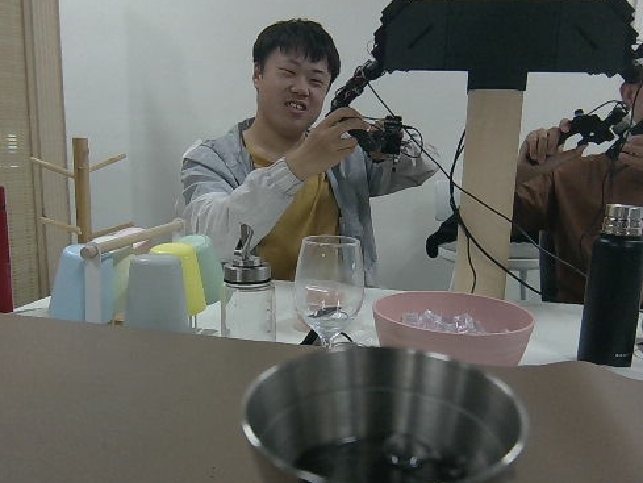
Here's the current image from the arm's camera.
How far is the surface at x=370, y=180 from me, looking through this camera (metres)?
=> 1.443 m from the camera.
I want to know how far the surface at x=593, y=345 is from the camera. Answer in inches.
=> It's roughly 32.8 in from the lens.
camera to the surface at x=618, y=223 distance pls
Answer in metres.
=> About 0.812 m.
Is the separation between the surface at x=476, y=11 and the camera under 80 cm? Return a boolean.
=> False
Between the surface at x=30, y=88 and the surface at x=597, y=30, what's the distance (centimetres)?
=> roughly 148.4 cm
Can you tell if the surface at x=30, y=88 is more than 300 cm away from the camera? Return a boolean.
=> False
